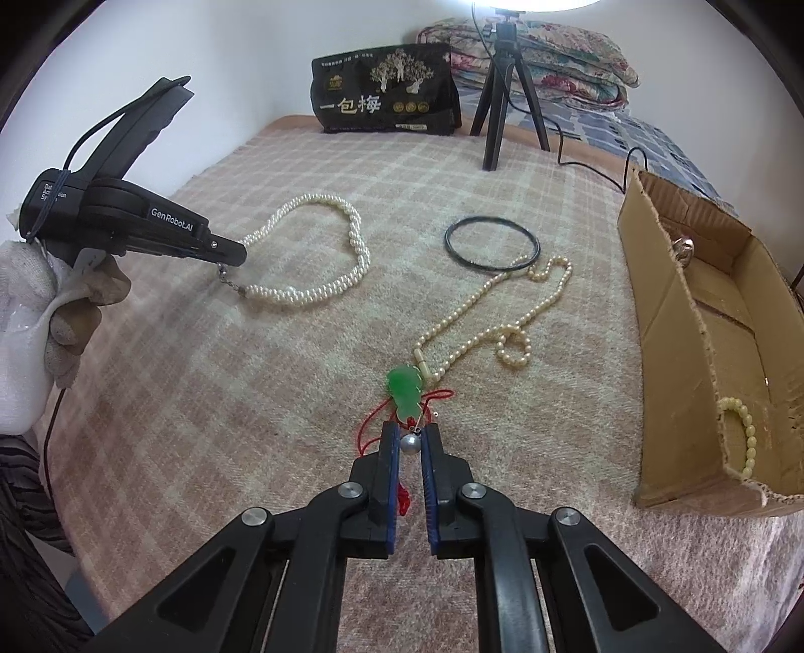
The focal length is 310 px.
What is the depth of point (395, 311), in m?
0.179
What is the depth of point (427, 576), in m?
0.102
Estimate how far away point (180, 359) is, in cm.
17.4
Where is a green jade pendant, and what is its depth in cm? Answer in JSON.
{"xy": [406, 384], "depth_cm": 15.0}
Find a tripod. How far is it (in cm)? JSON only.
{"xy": [492, 98], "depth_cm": 25.7}
